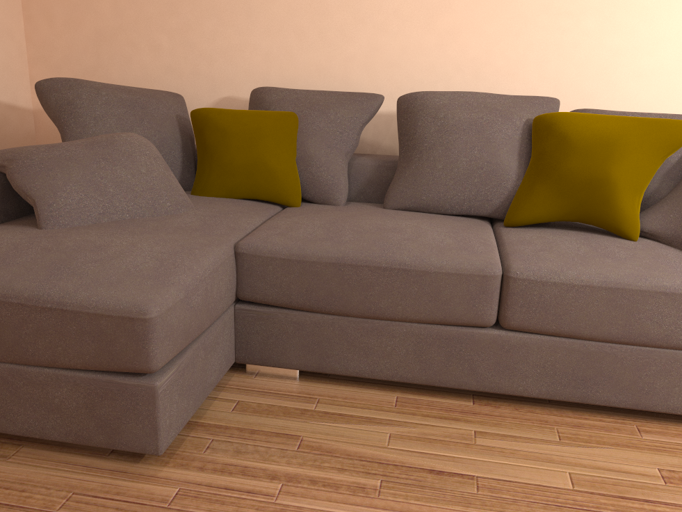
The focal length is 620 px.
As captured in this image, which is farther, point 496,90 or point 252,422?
point 496,90

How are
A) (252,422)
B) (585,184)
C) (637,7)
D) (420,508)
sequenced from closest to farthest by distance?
(420,508) → (252,422) → (585,184) → (637,7)

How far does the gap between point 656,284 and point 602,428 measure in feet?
1.79

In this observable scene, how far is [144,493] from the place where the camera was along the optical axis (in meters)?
1.78

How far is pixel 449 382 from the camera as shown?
232 cm

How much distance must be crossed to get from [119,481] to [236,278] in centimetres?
83

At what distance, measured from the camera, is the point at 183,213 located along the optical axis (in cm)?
261

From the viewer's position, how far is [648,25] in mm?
3152

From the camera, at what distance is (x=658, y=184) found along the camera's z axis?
8.56 feet

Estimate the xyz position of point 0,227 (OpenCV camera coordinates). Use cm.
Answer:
(-131, -11, 236)

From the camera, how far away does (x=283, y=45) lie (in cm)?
351

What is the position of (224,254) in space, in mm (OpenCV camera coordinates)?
(-426, -4, 2247)

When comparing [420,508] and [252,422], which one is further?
[252,422]

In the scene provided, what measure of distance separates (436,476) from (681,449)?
88 centimetres

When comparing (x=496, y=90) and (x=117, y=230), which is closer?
(x=117, y=230)

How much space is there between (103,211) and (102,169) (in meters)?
0.19

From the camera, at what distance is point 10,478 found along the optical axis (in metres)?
1.82

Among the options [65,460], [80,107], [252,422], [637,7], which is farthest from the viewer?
[637,7]

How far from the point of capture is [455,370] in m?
2.30

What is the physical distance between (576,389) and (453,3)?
212 centimetres

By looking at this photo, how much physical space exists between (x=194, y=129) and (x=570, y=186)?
1817 millimetres

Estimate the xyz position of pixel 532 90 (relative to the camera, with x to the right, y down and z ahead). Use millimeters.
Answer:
(1037, -896, 3335)

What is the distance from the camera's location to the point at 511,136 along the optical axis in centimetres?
280
